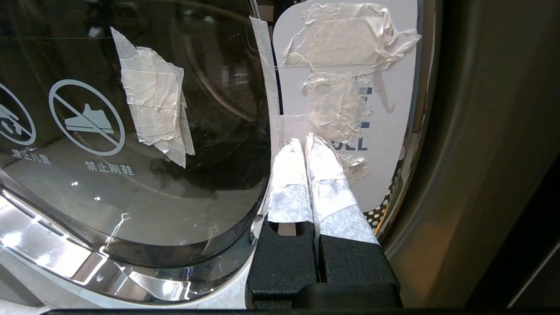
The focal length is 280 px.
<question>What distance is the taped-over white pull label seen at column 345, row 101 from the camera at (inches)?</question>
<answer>5.7 in</answer>
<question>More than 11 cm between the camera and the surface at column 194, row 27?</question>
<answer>Yes</answer>
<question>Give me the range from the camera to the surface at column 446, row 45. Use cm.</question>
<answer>12.4 cm</answer>
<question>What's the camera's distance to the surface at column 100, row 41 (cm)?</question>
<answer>17.2 cm</answer>
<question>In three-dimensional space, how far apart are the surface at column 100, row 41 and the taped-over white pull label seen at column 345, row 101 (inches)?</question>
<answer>6.0 in</answer>
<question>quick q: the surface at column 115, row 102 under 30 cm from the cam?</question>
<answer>Yes</answer>
